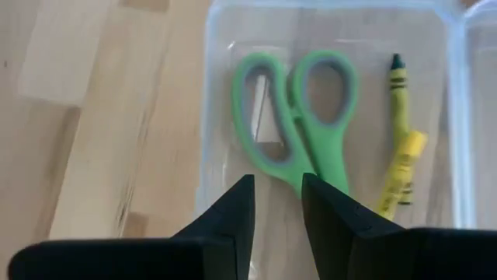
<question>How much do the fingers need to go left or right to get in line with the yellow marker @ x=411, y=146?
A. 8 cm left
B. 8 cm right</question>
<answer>B</answer>
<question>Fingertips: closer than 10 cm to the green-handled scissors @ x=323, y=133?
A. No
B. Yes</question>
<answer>B</answer>
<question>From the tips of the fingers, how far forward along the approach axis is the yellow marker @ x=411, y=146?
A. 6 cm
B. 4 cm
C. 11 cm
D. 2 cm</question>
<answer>B</answer>
